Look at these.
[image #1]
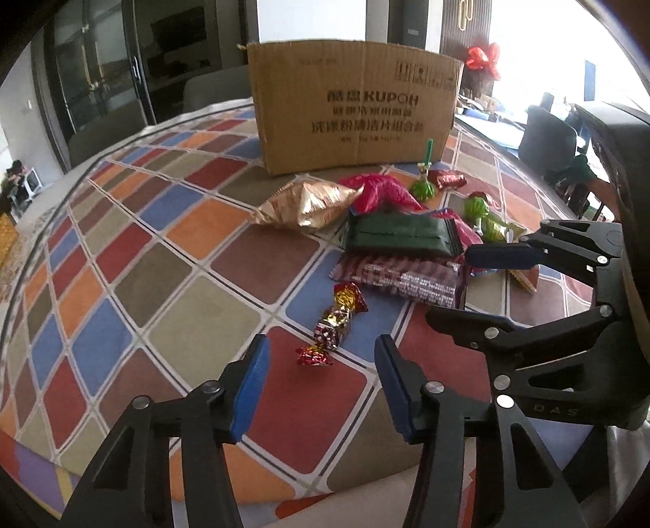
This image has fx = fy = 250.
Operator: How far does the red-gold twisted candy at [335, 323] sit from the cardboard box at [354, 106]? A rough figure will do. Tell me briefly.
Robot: approx 8 in
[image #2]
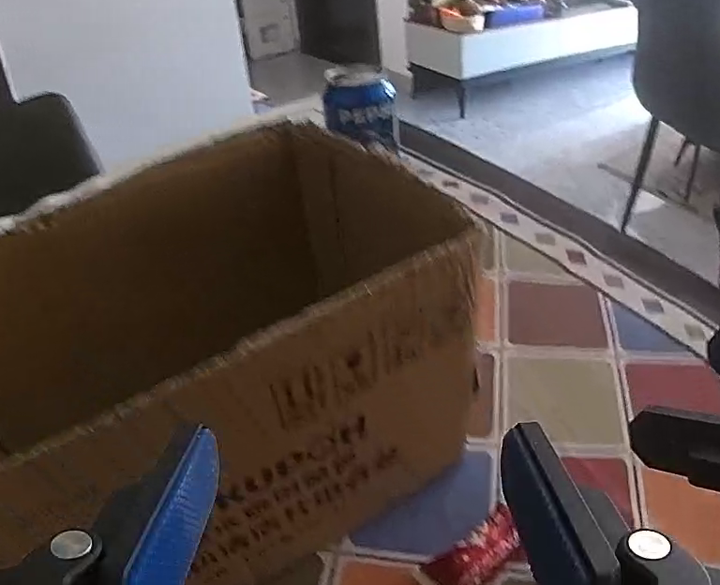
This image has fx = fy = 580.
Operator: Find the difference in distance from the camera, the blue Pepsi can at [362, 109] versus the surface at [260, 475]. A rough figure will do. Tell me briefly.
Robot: 10 in, approximately.
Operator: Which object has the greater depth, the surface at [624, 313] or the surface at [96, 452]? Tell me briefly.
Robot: Farther: the surface at [624, 313]
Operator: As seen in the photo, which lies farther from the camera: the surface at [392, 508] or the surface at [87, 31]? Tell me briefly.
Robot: It would be the surface at [87, 31].
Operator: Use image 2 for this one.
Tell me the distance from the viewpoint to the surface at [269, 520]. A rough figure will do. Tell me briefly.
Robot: Estimated at 8 in.
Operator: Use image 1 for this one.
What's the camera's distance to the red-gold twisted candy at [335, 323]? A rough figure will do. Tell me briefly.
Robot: The depth is 5 in.
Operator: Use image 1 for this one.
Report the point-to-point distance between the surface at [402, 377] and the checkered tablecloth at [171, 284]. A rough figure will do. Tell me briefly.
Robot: Somewhere around 7 in.
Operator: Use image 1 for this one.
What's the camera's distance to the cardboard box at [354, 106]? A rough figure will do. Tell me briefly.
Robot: Roughly 8 in.
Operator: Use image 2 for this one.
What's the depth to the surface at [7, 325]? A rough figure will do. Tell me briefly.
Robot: I'd estimate 10 in.
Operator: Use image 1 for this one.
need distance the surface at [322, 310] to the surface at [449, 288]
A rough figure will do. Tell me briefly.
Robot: About 3 in.
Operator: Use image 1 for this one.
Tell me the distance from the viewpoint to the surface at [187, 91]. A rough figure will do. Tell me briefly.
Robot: The camera is 20 in from the surface at [187, 91].
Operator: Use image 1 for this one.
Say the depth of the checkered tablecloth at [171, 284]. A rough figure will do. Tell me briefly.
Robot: Depth: 7 in.
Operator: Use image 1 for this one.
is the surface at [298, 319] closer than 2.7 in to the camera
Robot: No
